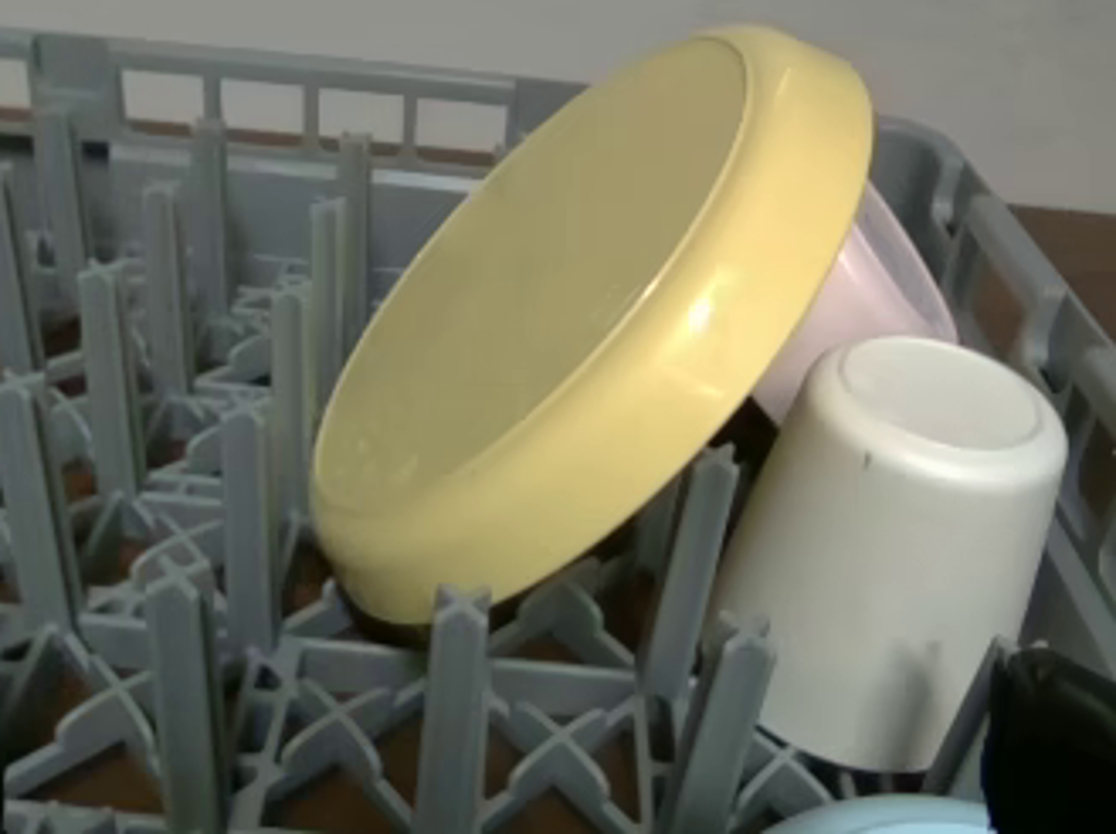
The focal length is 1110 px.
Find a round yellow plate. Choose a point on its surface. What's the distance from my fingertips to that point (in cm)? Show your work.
Where the fingertips would meet: pixel (469, 717), depth ≈ 9.5 cm
Round yellow plate: pixel (595, 306), depth ≈ 22.9 cm
Forward = object depth - fingertip depth = 22.9 - 9.5 = 13.4 cm
Right of the fingertips ≈ 2.5 cm
Down from the fingertips ≈ -3.8 cm
Distance = √(forward² + right² + down²) = √(13.4² + 2.5² + (-3.8)²) = 14.2 cm
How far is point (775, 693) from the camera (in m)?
0.26
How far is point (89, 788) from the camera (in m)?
0.26
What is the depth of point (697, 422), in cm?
20.6
